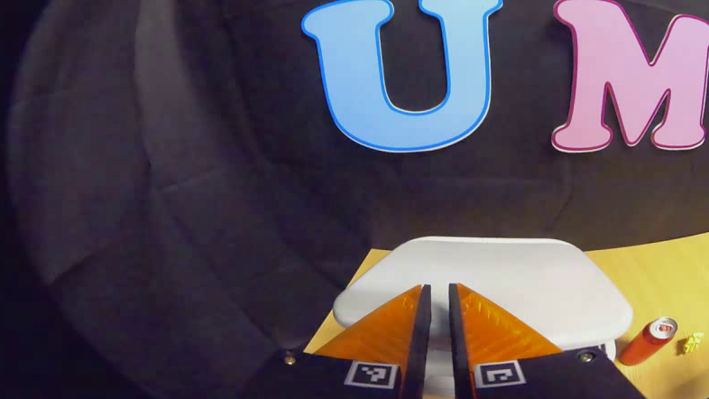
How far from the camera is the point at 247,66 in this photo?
1.705ft

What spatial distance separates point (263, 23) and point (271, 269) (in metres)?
0.716

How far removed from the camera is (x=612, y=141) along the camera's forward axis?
1.168ft

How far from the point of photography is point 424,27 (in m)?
0.368

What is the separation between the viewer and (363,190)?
2.057 ft

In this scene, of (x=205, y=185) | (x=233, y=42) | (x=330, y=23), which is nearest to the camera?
(x=330, y=23)

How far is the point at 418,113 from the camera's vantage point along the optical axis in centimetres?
46.0

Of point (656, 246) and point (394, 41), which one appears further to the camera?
point (656, 246)

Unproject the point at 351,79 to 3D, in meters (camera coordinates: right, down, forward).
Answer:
(-0.015, -0.230, 0.460)

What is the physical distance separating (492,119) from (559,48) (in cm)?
18.6

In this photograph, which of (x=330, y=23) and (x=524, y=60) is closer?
(x=524, y=60)

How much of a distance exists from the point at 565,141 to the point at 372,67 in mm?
371

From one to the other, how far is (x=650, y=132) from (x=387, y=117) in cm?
51.4

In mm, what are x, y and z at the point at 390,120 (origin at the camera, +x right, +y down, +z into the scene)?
(59, -156, 486)

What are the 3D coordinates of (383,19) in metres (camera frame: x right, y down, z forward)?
(0.028, -0.321, 0.376)

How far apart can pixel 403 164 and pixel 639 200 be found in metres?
0.538

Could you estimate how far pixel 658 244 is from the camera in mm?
445

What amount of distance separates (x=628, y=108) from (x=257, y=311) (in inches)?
43.67

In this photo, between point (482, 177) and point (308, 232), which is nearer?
point (482, 177)

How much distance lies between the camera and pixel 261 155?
2.180 ft

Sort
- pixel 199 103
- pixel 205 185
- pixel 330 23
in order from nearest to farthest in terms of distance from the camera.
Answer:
pixel 330 23
pixel 199 103
pixel 205 185

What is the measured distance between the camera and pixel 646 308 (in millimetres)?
332

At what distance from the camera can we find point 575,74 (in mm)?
318
